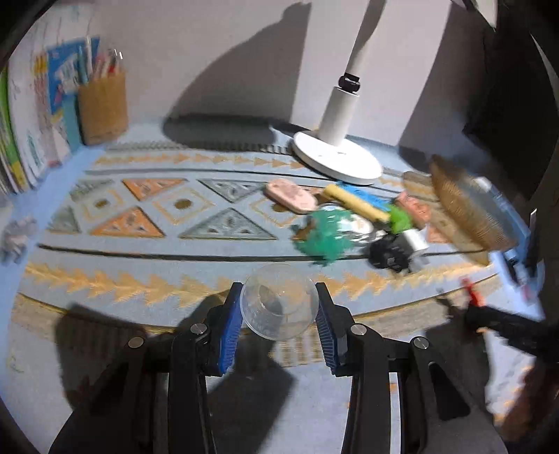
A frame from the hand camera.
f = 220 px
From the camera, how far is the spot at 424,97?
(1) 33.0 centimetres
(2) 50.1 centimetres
(1)
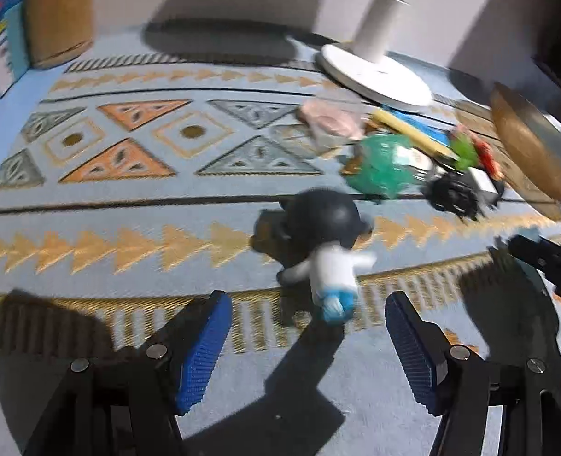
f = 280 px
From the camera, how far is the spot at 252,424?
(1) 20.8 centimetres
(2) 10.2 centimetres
(2)
